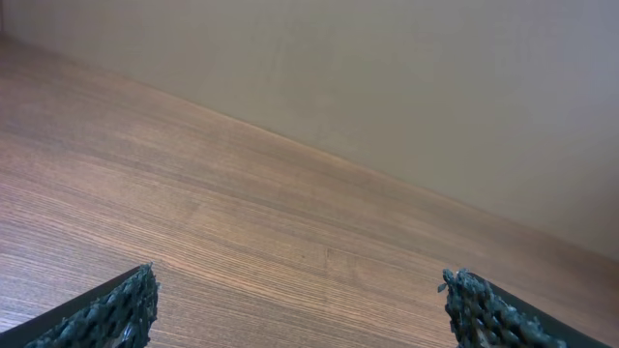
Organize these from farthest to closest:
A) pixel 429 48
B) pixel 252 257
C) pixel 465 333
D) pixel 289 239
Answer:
pixel 429 48
pixel 289 239
pixel 252 257
pixel 465 333

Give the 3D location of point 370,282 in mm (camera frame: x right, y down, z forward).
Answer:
(70, 125, 363)

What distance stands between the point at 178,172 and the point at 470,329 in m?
0.383

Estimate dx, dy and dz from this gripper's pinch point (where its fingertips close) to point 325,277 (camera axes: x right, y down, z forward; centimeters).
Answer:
(1.8, 7.9, 24.9)

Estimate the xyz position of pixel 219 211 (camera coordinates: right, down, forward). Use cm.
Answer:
(-10.7, 4.2, 36.9)

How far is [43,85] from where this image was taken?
45.4 cm

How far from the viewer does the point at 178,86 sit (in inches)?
23.07

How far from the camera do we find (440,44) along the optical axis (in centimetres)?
53.8

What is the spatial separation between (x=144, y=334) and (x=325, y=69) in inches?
21.12

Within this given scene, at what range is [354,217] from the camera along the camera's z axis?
18.44 inches

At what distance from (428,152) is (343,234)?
311mm

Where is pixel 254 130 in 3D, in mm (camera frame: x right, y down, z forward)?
(-104, -83, 592)

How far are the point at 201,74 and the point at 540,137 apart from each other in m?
0.660

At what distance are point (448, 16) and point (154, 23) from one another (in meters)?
0.499

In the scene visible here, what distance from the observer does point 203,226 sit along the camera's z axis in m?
0.339

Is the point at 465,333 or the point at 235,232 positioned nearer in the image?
the point at 465,333

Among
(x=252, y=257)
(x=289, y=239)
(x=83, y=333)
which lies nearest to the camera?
(x=83, y=333)

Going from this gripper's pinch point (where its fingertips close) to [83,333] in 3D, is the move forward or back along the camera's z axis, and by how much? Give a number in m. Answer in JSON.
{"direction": "back", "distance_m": 0.029}

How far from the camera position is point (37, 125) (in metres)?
0.377

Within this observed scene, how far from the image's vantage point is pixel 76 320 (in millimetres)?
64

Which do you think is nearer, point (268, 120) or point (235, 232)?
point (235, 232)

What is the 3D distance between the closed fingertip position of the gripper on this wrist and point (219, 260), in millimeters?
238

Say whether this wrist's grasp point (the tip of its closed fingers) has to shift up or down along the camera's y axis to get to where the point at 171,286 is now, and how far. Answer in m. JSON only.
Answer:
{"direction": "down", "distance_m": 0.062}

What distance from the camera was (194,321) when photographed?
0.822 ft

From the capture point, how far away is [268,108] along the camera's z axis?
0.601m

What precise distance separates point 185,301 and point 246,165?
0.807 feet

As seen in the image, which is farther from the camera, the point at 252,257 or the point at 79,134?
the point at 79,134
